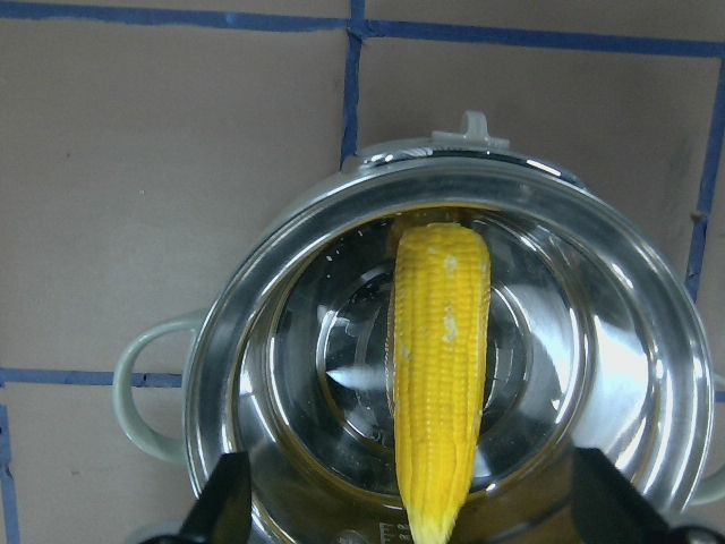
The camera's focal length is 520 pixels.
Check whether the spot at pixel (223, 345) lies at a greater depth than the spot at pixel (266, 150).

No.

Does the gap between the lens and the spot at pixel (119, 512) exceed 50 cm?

No.

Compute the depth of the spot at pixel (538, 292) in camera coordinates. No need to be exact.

Approx. 30 cm.

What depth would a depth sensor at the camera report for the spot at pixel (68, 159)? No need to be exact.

Approx. 34 cm.

